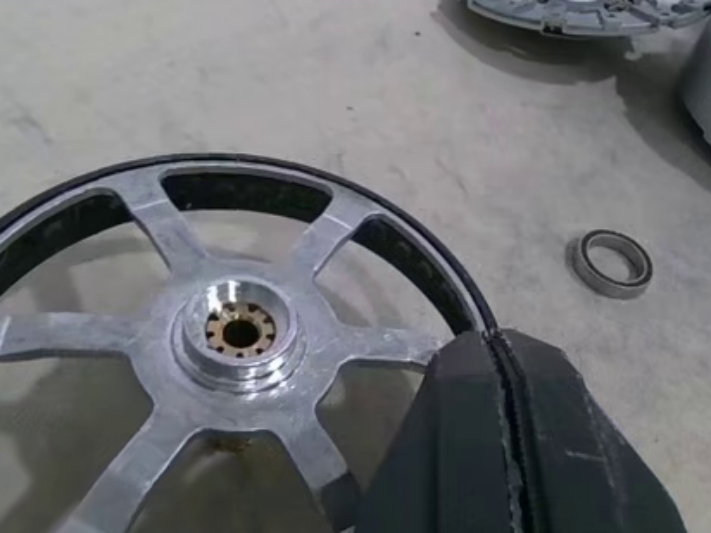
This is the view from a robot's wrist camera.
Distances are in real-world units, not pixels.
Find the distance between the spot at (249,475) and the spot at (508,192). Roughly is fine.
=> Roughly 10 cm.
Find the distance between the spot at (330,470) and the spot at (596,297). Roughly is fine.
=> Roughly 9 cm.
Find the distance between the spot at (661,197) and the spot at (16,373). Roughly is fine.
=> Roughly 16 cm.
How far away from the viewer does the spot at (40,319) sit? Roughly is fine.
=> I'd estimate 10 cm.
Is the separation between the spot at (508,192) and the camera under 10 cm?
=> No
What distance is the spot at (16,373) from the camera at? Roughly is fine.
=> The spot at (16,373) sits about 12 cm away.
